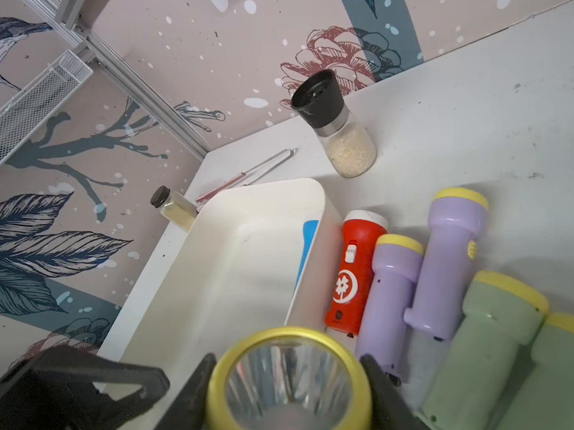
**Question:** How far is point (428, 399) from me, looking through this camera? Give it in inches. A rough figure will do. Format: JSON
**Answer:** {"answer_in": 8}

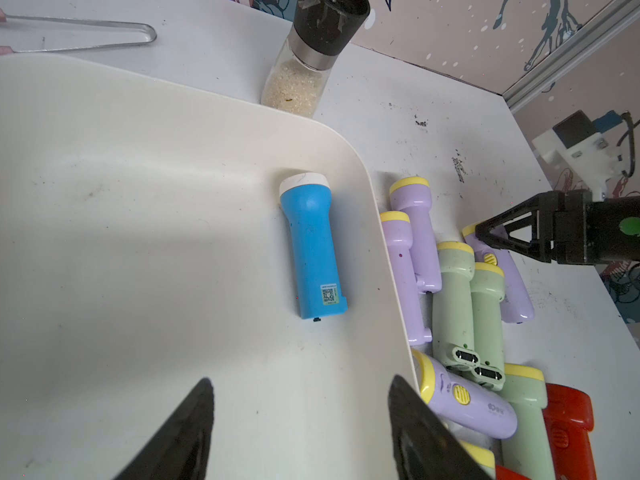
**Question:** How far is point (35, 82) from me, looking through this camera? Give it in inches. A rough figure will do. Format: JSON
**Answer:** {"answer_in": 6}

